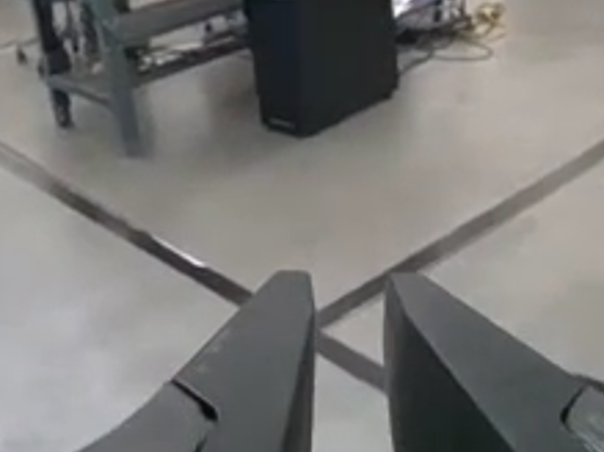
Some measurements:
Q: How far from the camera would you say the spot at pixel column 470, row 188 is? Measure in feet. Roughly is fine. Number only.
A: 10
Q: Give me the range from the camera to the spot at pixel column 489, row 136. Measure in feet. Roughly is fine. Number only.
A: 12
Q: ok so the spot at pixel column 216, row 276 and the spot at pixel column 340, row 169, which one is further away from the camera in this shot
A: spot at pixel column 340, row 169
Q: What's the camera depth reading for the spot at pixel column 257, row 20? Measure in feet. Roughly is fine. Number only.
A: 12
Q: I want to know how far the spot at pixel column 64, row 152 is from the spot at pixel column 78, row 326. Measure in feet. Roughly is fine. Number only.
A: 5
